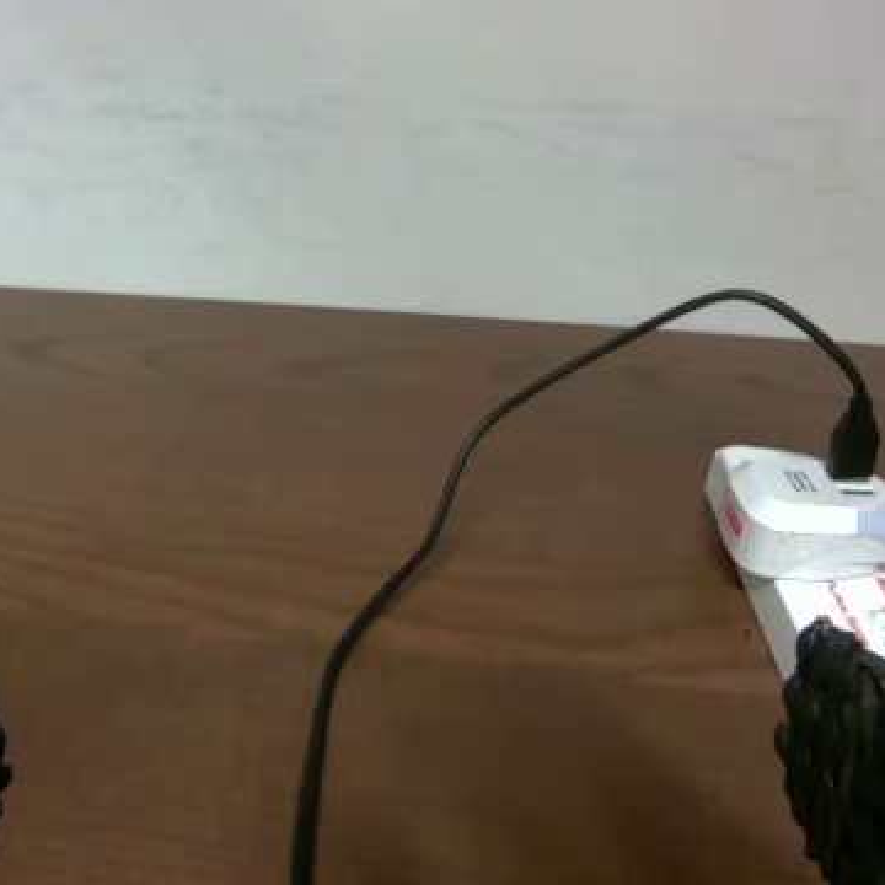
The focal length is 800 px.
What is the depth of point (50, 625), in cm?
33.2
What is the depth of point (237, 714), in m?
0.295
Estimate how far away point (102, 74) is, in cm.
55.8
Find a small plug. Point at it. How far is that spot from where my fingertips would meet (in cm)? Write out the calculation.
Where the fingertips would meet: pixel (371, 731), depth: about 9.5 cm
Small plug: pixel (854, 441), depth: about 32.8 cm
Forward = object depth - fingertip depth = 32.8 - 9.5 = 23.3 cm
Right of the fingertips: about 20.0 cm
Down from the fingertips: about -3.4 cm
Distance = sqrt(forward^2 + right^2 + down^2) = sqrt(23.3^2 + 20.0^2 + (-3.4)^2) = 30.9 cm
